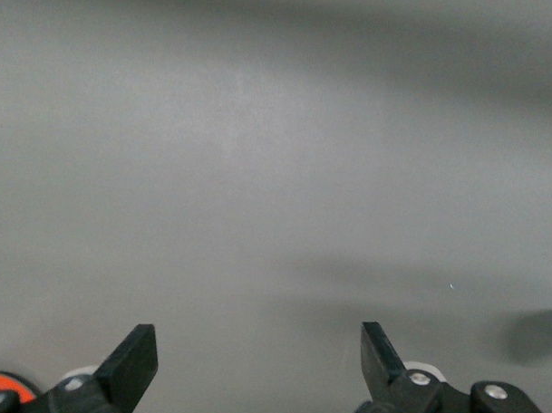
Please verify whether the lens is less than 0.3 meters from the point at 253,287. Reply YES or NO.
NO
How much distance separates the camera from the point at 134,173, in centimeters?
52.9 centimeters
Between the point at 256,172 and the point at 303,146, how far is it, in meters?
0.078 meters
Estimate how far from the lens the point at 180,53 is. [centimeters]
50.9 centimeters
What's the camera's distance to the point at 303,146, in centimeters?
50.7 centimeters
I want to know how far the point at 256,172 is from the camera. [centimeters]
51.5 centimeters
